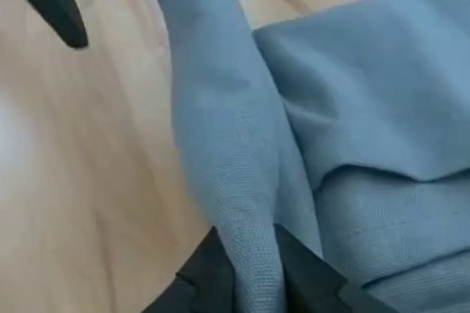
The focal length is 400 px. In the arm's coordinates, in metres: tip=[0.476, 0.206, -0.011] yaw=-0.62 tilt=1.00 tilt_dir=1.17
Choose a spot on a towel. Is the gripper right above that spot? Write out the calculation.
Towel: at (460, 98)
Spot straight below the gripper: (254, 241)
Offset right in the picture ≈ 0.062 m
Offset up in the picture ≈ 0.036 m
Picture right, in the arm's axes = (cos(yaw), sin(yaw)) = (cos(-0.62), sin(-0.62)) = (0.814, -0.581)
Picture up, in the arm's axes = (-sin(yaw), cos(yaw)) = (0.581, 0.814)
Move = offset right × picture right + offset up × picture up = 0.062 × (0.814, -0.581) + 0.036 × (0.581, 0.814) = (0.071, -0.007) m
New position = tip + move = (0.476, 0.206) + (0.071, -0.007) = (0.547, 0.199) m
Length of the move = √(0.071² + (-0.007)²) = 0.071 m
Lined up (within 0.02 m)? 0.071 ≥ 0.02, so no
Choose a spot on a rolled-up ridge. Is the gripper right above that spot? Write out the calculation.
Rolled-up ridge: at (246, 263)
Spot straight below the gripper: (254, 241)
Offset right in the picture ≈ 0.002 m
Offset up in the picture ≈ -0.015 m
Picture right, in the arm's axes = (cos(yaw), sin(yaw)) = (cos(-0.62), sin(-0.62)) = (0.814, -0.581)
Picture up, in the arm's axes = (-sin(yaw), cos(yaw)) = (0.581, 0.814)
Move = offset right × picture right + offset up × picture up = 0.002 × (0.814, -0.581) + (-0.015) × (0.581, 0.814) = (-0.007, -0.013) m
New position = tip + move = (0.476, 0.206) + (-0.007, -0.013) = (0.469, 0.193) m
Length of the move = √((-0.007)² + (-0.013)²) = 0.015 m
Lined up (within 0.02 m)? 0.015 < 0.02, so yes
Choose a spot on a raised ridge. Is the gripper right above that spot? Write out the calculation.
Raised ridge: at (221, 112)
Spot straight below the gripper: (254, 241)
Offset right in the picture ≈ -0.001 m
Offset up in the picture ≈ 0.026 m
Picture right, in the arm's axes = (cos(yaw), sin(yaw)) = (cos(-0.62), sin(-0.62)) = (0.814, -0.581)
Picture up, in the arm's axes = (-sin(yaw), cos(yaw)) = (0.581, 0.814)
Move = offset right × picture right + offset up × picture up = -0.001 × (0.814, -0.581) + 0.026 × (0.581, 0.814) = (0.014, 0.022) m
New position = tip + move = (0.476, 0.206) + (0.014, 0.022) = (0.490, 0.228) m
Length of the move = √(0.014² + 0.022²) = 0.026 m
Lined up (within 0.02 m)? 0.026 ≥ 0.02, so no
